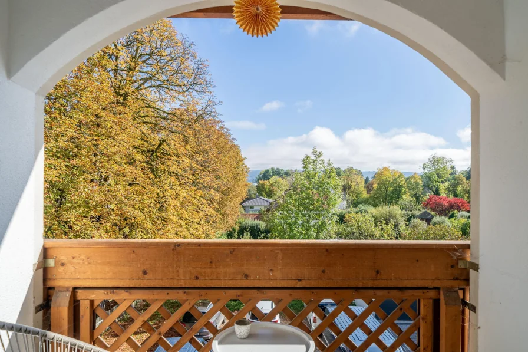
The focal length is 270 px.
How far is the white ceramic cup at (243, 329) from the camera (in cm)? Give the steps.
Edge pixels: (242, 318), (242, 339)
Real span ≈ 8.3 cm
Span in pixels = 339 − 318 = 21 px
Depth = focal length × real span ÷ span in pixels = 270 × 8.3 ÷ 21 = 106.7 cm
